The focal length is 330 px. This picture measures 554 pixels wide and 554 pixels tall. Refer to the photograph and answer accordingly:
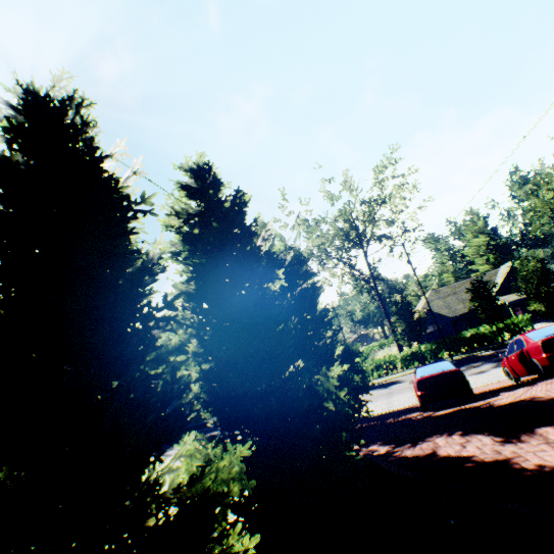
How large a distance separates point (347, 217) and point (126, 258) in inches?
1291

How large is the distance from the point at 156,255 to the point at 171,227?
247 inches

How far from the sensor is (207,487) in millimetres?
4571

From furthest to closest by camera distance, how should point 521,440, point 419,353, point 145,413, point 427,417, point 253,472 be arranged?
point 419,353 > point 427,417 > point 253,472 > point 521,440 > point 145,413

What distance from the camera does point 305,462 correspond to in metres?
7.86

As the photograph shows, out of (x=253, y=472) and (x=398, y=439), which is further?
(x=398, y=439)

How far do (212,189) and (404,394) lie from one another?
19439mm

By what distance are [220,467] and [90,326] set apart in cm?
259

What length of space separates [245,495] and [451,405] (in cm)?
799

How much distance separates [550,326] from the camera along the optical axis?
1141 cm

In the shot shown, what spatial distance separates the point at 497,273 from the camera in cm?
4496

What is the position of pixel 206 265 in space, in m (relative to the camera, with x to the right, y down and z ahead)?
(-1.98, -0.33, 9.26)

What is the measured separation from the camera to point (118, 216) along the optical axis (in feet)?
17.2

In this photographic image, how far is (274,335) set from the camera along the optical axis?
8864 mm

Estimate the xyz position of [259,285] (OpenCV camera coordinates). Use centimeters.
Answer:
(-55, 24, 1055)

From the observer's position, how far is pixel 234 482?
4.72 m

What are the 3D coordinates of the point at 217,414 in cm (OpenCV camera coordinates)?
(-165, 383, 946)

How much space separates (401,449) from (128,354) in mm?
7146

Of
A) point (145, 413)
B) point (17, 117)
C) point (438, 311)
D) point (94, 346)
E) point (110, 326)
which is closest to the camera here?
point (94, 346)

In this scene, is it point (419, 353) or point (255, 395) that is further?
point (419, 353)

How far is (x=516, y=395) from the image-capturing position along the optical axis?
9713 mm

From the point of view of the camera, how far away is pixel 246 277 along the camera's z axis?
10405 millimetres

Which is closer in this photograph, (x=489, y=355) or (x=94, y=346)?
(x=94, y=346)
